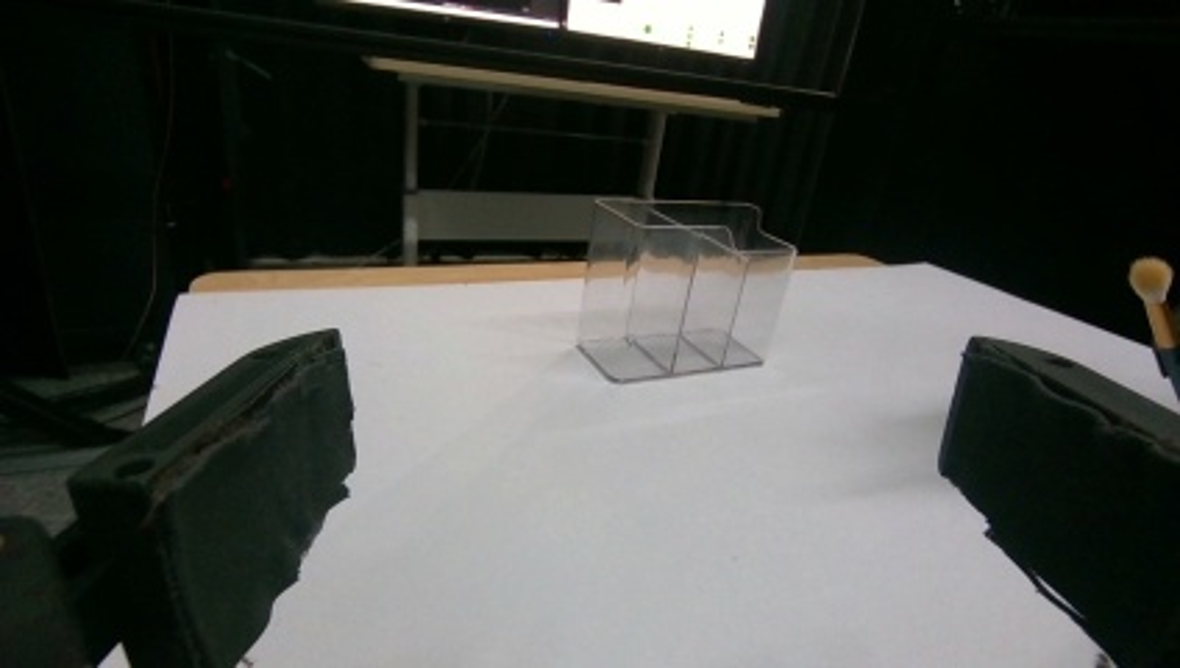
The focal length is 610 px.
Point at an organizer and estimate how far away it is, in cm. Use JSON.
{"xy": [683, 293], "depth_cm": 37.0}
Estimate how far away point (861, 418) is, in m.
0.38
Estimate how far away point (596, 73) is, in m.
1.17
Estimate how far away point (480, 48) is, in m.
1.07
